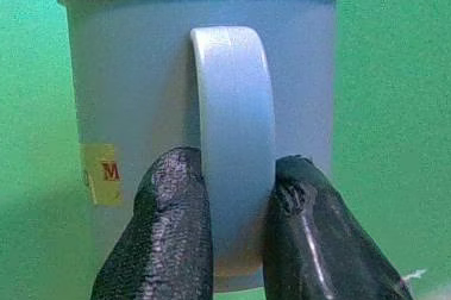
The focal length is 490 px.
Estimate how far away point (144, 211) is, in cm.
7.6
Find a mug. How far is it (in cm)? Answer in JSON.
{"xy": [212, 62], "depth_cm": 8.7}
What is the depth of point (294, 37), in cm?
10.6
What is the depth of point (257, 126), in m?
0.083
